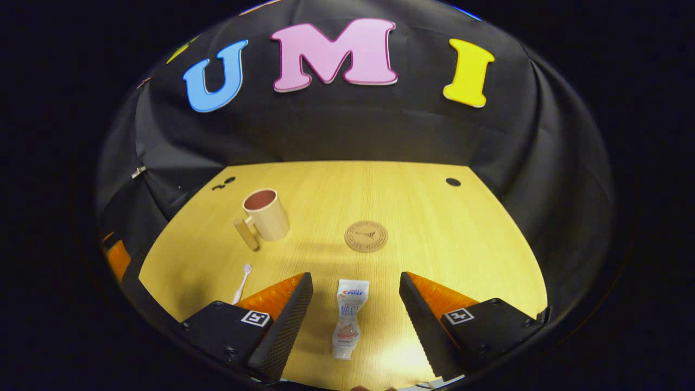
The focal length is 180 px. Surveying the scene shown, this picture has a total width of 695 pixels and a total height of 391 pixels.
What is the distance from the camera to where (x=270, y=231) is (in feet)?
1.095

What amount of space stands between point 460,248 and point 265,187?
609 mm

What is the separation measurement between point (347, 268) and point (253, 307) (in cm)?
22.9

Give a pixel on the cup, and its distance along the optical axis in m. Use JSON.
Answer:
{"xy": [266, 214], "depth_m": 0.309}

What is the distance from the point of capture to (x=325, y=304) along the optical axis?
0.757 ft

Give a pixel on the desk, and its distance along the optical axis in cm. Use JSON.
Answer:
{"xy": [434, 217], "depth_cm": 38.8}

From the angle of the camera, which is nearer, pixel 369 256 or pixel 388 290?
pixel 388 290

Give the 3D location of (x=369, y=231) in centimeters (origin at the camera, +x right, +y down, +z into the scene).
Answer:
(4.5, 7.6, 36.8)

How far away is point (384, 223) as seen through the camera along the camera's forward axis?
1.269 feet

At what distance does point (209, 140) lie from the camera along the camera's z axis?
52.7cm

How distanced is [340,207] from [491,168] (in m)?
0.654

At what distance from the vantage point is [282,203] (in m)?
0.477

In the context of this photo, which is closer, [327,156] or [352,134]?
[352,134]

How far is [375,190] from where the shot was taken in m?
0.505

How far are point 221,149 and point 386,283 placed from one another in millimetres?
824

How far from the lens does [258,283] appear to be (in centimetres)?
25.7

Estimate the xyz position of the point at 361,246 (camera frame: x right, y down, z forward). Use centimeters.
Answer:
(2.5, 10.3, 33.4)

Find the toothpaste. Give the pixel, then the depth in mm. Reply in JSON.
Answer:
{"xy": [348, 317], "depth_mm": 206}

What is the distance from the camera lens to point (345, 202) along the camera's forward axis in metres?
0.469

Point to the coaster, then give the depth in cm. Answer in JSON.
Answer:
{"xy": [366, 235], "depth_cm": 35.8}

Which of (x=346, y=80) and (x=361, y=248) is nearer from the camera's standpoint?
(x=361, y=248)
